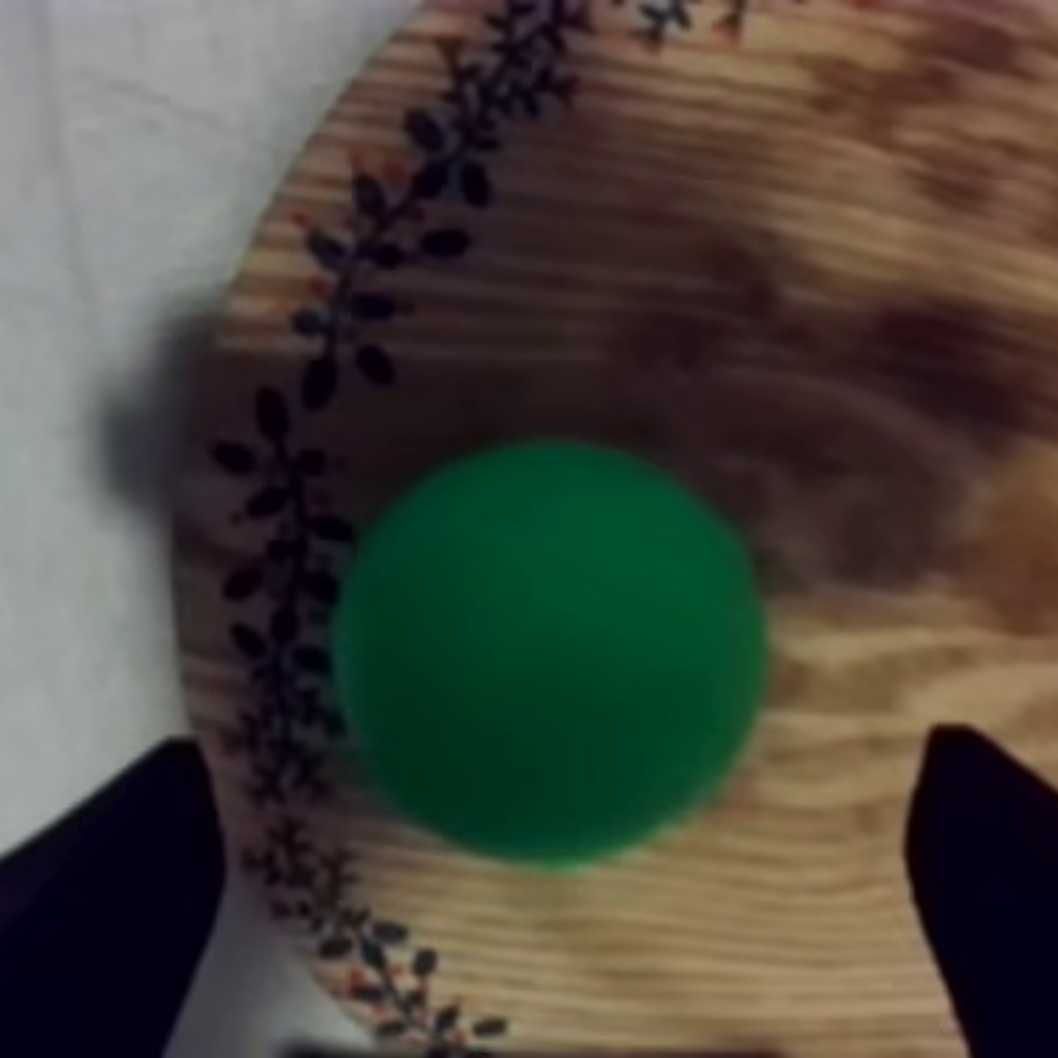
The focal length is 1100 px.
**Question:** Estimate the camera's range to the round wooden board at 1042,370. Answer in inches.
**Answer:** 7.3 in.

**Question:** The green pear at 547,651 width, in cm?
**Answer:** 6.1 cm.

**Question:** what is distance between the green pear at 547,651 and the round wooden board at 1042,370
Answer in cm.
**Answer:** 10.7 cm.

